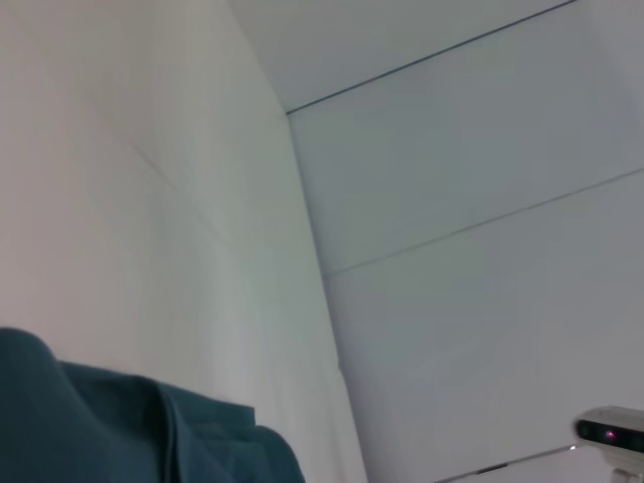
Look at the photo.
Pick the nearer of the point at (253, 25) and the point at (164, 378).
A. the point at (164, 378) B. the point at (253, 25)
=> A.
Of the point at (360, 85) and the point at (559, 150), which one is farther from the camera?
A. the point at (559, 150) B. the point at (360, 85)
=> B.
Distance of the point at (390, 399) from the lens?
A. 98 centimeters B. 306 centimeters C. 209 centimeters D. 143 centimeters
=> A.
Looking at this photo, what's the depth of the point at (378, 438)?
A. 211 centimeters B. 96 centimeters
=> B.
